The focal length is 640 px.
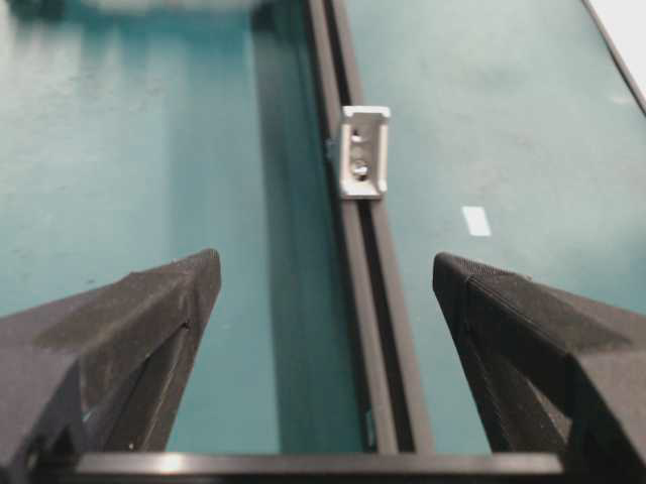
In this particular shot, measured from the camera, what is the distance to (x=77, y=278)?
0.879ft

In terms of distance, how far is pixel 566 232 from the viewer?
12.84 inches

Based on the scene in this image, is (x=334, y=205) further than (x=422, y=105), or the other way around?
(x=422, y=105)

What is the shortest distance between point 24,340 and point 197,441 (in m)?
0.15

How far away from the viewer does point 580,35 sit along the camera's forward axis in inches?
16.97

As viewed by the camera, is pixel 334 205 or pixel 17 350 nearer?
pixel 17 350

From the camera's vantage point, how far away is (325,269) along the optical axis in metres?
0.29

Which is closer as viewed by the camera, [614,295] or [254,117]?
[614,295]

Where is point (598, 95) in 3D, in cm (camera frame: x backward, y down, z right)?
(-39.6, -8.8, 17.7)

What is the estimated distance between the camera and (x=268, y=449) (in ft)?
0.79

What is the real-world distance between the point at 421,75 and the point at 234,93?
0.374 ft

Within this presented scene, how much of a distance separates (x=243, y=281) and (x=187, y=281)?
13.6 cm

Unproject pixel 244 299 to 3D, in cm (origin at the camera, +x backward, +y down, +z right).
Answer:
(-27.5, 2.7, -2.9)

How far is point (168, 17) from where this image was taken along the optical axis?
37.5 centimetres

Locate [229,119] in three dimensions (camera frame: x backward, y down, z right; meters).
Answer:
(-0.335, -0.062, -0.043)

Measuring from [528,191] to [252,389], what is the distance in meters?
0.18

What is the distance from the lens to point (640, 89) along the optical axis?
1.324 ft

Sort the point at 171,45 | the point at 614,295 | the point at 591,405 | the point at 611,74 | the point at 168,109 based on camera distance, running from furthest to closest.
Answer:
the point at 611,74 > the point at 171,45 > the point at 168,109 > the point at 614,295 > the point at 591,405

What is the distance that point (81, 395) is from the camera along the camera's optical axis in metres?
0.10

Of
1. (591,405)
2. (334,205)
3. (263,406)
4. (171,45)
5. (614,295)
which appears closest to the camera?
(591,405)

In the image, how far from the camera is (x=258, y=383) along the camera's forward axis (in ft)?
0.83

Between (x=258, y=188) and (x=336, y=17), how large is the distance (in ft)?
0.35

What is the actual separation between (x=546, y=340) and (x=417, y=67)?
0.31 m
